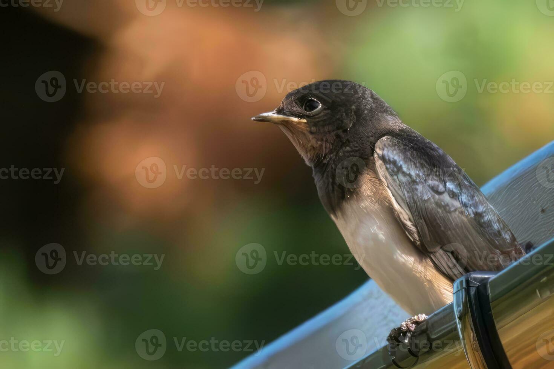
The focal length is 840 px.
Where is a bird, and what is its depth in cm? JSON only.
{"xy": [393, 194], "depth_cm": 30.2}
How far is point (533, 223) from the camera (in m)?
0.330
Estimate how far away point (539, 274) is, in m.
0.181
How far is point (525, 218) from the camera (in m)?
0.338
